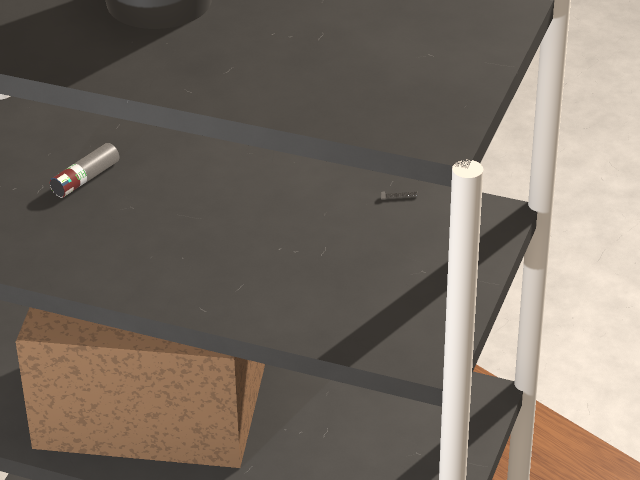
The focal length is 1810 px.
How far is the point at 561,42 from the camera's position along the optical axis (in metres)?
1.067

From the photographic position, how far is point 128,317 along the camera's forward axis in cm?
107.3

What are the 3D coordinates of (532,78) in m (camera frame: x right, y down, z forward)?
(0.441, -0.335, 3.757)

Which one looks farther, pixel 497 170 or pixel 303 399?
pixel 497 170

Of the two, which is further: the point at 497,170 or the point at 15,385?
the point at 497,170

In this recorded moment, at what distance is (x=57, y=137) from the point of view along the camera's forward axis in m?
1.214

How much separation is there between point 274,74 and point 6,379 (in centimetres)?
37.9

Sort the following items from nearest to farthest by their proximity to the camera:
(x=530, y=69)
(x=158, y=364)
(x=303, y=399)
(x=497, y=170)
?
(x=158, y=364), (x=303, y=399), (x=497, y=170), (x=530, y=69)

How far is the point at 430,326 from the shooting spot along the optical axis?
106.0 cm

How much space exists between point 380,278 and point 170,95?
196mm

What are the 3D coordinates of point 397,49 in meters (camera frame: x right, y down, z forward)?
(0.043, -0.106, 1.007)

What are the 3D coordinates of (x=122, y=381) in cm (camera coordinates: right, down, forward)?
(-12.6, 9.0, 115.2)

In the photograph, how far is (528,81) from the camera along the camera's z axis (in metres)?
3.748

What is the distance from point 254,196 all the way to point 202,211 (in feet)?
0.118

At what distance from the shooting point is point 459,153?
0.929 metres

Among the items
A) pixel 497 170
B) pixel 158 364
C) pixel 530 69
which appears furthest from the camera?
pixel 530 69

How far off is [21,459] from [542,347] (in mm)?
1994

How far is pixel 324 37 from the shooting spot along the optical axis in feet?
3.340

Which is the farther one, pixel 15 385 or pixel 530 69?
pixel 530 69

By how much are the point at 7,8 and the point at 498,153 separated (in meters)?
2.560

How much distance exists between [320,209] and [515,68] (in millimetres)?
205

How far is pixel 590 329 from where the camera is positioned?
313.9 centimetres

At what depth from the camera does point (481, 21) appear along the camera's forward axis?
3.378 ft
